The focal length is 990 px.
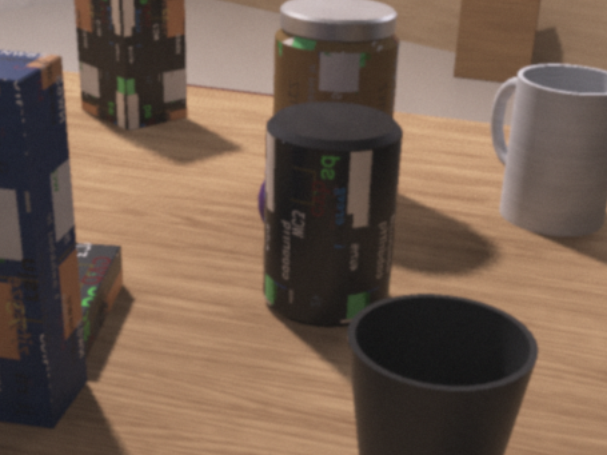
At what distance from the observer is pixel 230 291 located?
58.9cm

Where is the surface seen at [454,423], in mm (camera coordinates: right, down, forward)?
(55, 72, 359)

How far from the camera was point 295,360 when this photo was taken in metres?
0.52

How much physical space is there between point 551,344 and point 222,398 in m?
0.19

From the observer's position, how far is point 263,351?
0.53 m

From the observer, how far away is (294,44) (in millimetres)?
664

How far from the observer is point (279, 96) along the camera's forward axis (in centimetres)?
68.9

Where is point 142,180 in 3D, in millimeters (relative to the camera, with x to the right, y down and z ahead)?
(-120, -34, 745)

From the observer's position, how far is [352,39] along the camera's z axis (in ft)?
2.14

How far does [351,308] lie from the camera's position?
54.7 centimetres

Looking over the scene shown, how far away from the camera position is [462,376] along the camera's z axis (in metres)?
0.42
